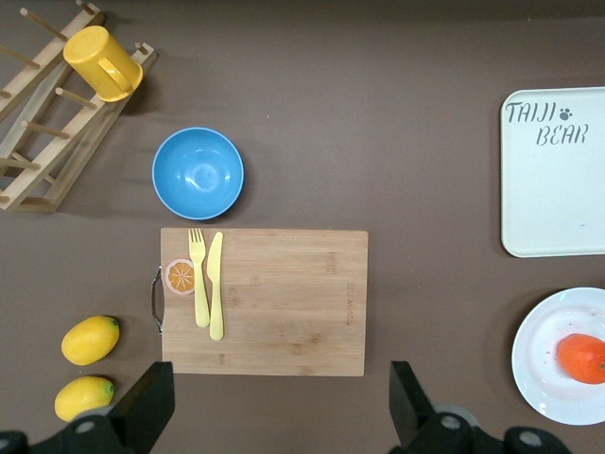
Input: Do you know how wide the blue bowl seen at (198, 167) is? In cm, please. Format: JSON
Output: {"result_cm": 13.3}
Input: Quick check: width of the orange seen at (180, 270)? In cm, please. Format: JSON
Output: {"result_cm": 4.6}
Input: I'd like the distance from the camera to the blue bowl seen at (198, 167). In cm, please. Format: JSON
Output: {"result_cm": 57.6}
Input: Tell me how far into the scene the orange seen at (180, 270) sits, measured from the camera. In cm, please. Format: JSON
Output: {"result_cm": 58.4}
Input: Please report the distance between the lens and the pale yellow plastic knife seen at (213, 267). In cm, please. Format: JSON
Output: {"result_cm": 58.3}
